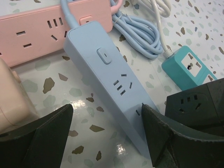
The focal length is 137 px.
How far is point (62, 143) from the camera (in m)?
0.12
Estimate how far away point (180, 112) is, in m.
0.12
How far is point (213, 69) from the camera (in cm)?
28.6
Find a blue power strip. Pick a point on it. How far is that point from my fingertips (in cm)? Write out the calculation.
Where the fingertips would meet: at (106, 107), depth ≈ 14.8 cm
Blue power strip: at (105, 80), depth ≈ 13.3 cm
Ahead = object depth − fingertip depth = 13.3 − 14.8 = -1.5 cm
Right of the fingertips ≈ -0.1 cm
Down from the fingertips ≈ -2.9 cm
Total distance = √(ahead² + right² + down²) = √((-1.5)² + (-0.1)² + (-2.9)²) = 3.3 cm
